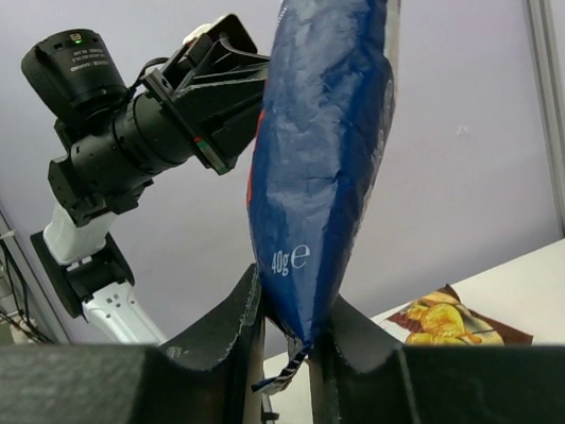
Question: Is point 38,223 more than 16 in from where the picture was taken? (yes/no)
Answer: Yes.

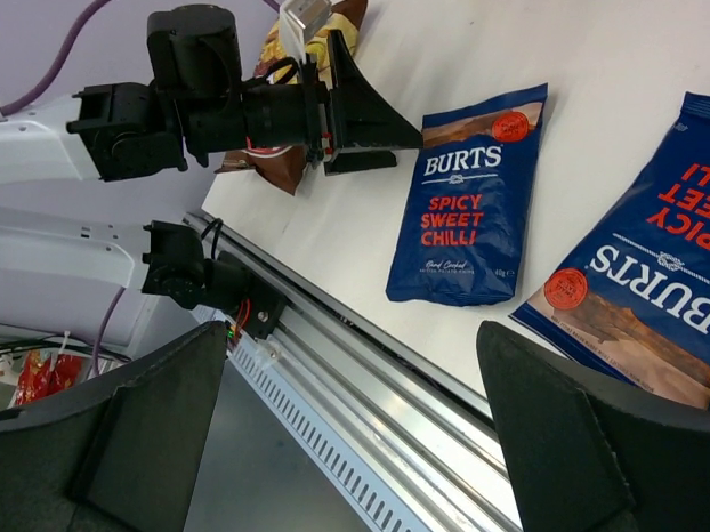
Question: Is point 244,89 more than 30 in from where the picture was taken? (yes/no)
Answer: No.

